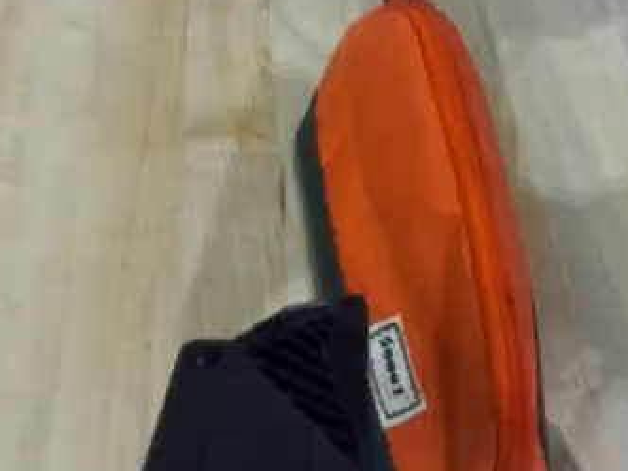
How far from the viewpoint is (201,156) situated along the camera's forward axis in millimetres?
343

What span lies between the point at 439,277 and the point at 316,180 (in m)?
0.128

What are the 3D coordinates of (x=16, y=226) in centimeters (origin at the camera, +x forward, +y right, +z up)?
(31.0, -12.8, 0.4)

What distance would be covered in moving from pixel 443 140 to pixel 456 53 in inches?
1.78

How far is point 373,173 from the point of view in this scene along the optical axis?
270mm

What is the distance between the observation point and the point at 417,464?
23.0 centimetres

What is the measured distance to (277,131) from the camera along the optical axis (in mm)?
358

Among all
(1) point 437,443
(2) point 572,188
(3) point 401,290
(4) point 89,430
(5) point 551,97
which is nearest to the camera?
(1) point 437,443

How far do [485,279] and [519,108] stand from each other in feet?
0.696

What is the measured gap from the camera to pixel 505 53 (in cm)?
41.7

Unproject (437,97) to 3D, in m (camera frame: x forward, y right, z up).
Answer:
(0.247, 0.045, 0.050)

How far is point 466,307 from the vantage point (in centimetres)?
21.6

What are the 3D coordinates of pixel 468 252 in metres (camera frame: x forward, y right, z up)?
(0.219, 0.050, -0.005)

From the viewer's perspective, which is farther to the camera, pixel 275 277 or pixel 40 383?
pixel 275 277

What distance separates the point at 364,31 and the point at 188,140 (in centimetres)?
10.3

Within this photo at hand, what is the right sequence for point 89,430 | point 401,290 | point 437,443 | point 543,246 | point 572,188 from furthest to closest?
point 572,188 → point 543,246 → point 89,430 → point 401,290 → point 437,443

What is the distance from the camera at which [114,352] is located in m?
0.285

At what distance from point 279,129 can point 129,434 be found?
0.548ft

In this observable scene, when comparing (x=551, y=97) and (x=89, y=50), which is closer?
(x=89, y=50)

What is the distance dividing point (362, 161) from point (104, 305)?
12.3cm

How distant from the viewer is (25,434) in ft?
0.866

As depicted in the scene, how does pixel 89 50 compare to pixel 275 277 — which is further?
pixel 89 50

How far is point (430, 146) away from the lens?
0.242 m
